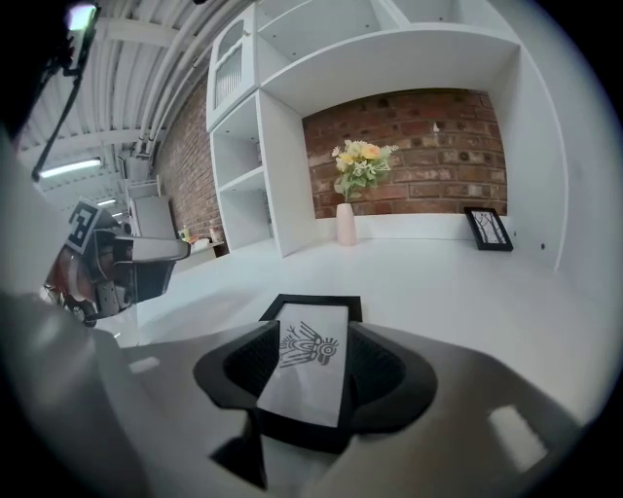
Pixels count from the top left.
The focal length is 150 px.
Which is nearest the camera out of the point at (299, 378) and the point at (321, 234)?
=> the point at (299, 378)
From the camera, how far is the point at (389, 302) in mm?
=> approx. 181 mm
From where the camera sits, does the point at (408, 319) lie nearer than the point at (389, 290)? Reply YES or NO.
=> YES
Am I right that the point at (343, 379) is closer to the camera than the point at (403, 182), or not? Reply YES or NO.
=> YES
